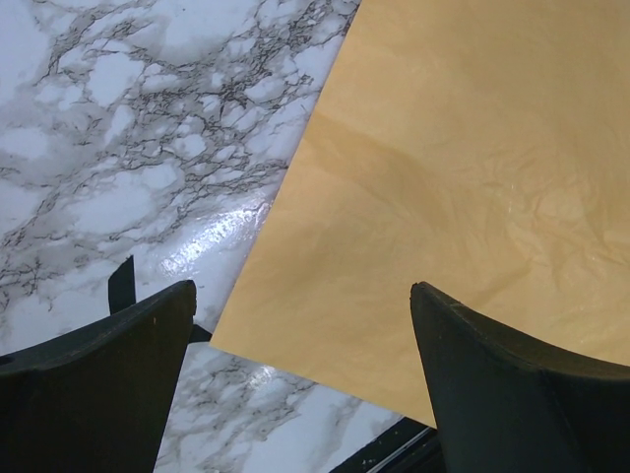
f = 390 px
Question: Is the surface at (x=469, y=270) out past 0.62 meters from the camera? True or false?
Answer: False.

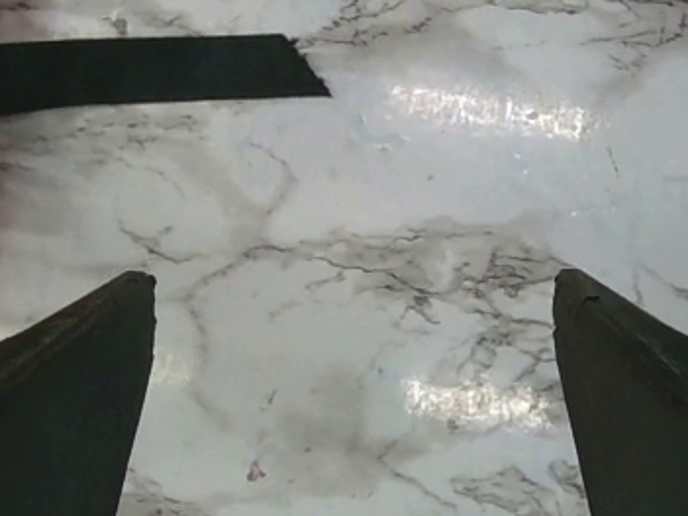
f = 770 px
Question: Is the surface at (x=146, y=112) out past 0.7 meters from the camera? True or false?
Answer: False.

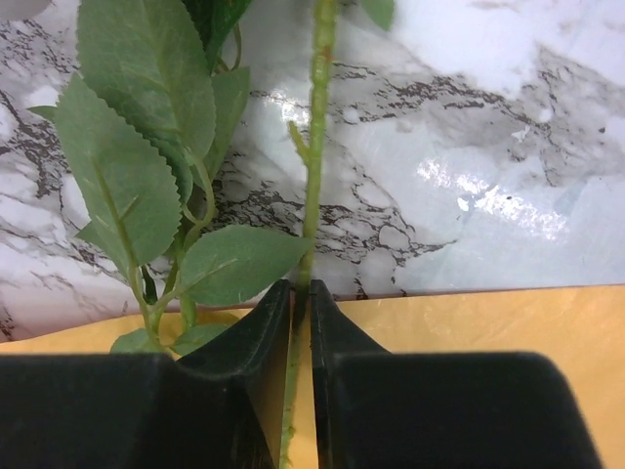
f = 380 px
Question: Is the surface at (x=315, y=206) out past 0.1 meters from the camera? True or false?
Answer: True.

